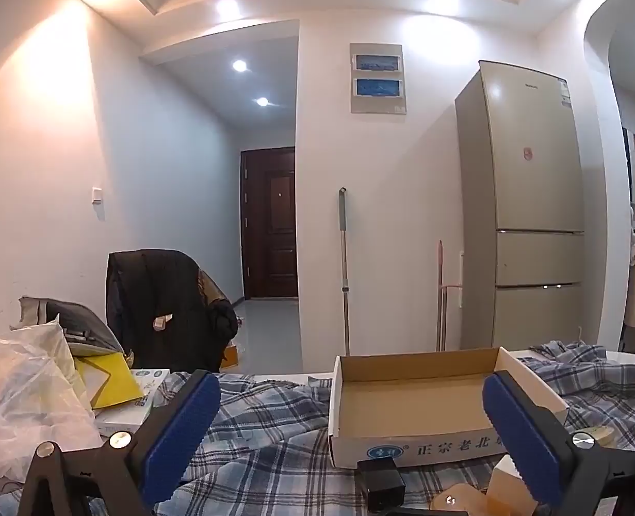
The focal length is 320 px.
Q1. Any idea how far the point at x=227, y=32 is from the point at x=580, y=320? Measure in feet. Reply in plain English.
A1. A straight line from the point at x=227, y=32 to the point at x=580, y=320 would be 9.2 ft long.

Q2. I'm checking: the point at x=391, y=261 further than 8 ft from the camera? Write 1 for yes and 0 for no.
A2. 0

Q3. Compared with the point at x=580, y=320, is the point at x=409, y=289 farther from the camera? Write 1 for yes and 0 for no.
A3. 1

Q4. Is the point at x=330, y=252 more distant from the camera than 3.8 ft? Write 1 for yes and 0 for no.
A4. 1

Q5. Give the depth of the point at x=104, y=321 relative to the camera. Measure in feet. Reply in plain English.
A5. The distance between the lens and the point at x=104, y=321 is 5.5 ft.

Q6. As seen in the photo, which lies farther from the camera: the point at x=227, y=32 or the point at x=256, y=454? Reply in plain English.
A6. Of the point at x=227, y=32 and the point at x=256, y=454, the camera is farther from the point at x=227, y=32.

